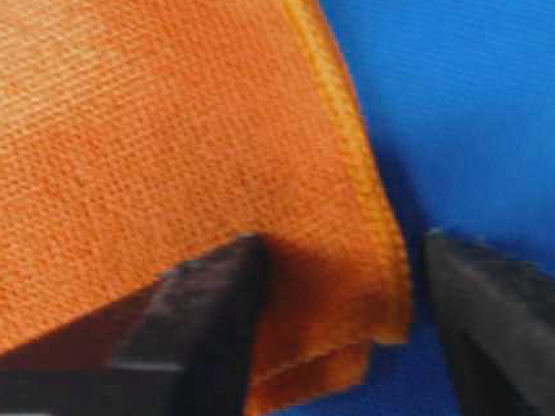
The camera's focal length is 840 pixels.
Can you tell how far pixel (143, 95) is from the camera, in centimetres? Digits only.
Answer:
15.0
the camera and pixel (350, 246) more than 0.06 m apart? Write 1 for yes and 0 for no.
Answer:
1
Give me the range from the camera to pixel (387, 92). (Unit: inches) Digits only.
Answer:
7.0
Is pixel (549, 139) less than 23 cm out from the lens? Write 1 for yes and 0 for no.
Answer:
1
